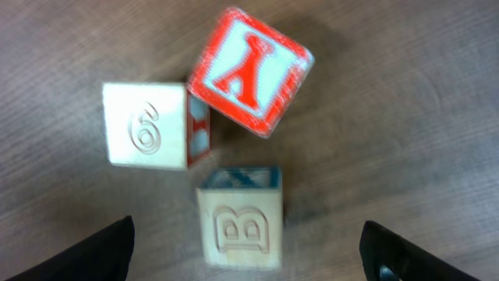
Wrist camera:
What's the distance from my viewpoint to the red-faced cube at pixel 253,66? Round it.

around 8 cm

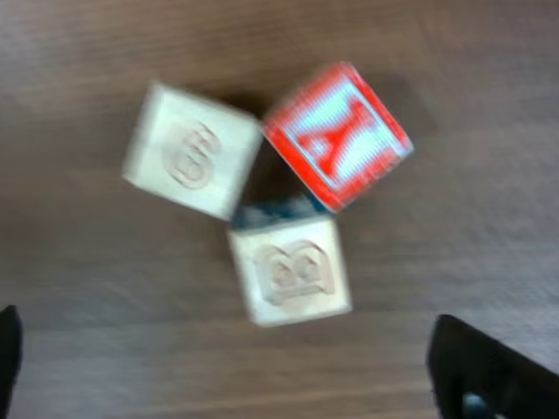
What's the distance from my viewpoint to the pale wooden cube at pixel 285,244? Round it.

around 13 cm

